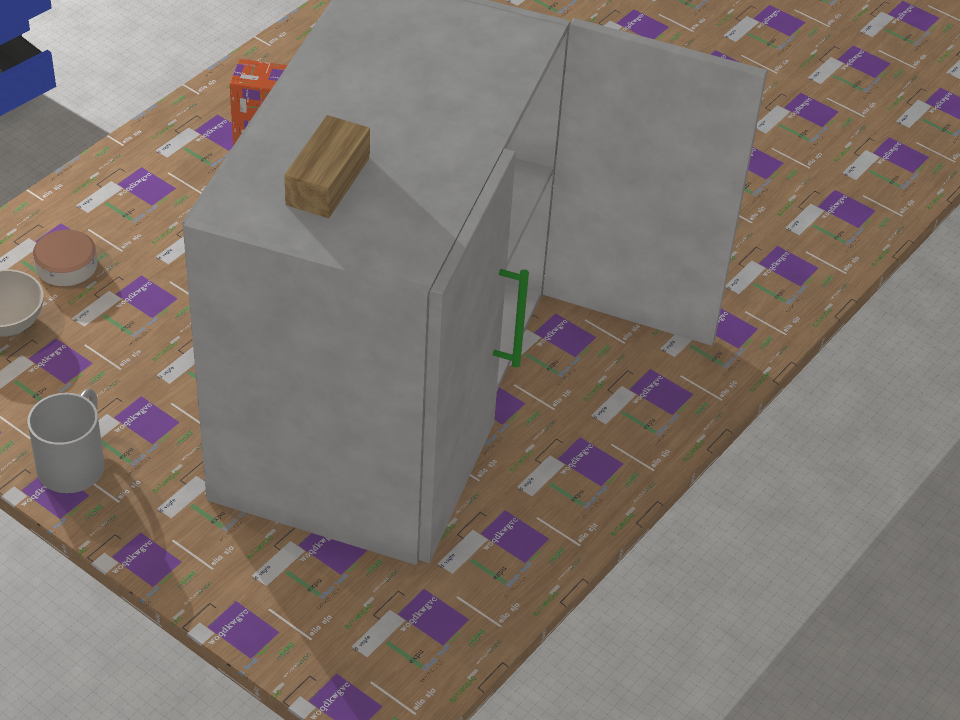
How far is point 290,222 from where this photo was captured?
2111 millimetres

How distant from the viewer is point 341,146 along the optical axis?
2.133 m

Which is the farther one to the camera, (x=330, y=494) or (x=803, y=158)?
(x=803, y=158)

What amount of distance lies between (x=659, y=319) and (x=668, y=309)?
0.026 m

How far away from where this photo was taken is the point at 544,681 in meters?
3.025

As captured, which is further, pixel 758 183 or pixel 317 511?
pixel 758 183

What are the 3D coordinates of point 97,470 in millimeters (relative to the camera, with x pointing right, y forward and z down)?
(-478, 2443, 138)

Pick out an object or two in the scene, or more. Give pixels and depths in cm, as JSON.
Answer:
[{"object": "mug", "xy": [67, 441], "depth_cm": 249.0}]

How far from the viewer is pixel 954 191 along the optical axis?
290.8 cm

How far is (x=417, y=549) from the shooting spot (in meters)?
2.366

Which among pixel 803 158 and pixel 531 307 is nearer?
pixel 531 307

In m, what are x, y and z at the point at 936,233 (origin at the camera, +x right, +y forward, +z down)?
(0.881, 3.770, -0.244)

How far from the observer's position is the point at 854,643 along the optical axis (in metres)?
3.102

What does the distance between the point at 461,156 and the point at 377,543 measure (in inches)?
19.71

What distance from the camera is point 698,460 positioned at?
2.525 m

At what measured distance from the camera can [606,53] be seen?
93.91 inches

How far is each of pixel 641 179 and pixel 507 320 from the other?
0.965 feet

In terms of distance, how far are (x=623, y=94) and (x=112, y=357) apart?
763 mm
